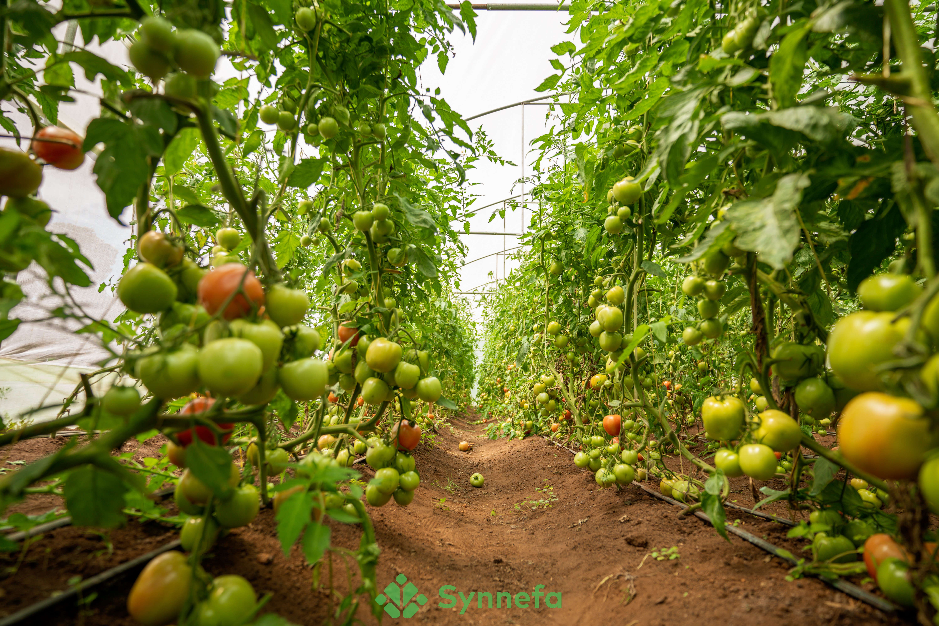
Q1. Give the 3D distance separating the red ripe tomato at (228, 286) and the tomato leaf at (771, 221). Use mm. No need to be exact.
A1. 496 millimeters

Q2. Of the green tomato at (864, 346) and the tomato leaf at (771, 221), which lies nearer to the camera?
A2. the green tomato

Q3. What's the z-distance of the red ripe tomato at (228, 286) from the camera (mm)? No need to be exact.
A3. 457 millimeters

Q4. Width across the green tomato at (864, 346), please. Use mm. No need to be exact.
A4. 62 millimeters

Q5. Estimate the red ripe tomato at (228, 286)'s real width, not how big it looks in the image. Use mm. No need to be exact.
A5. 59 millimeters

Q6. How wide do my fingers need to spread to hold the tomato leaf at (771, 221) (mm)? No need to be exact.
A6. 68 millimeters

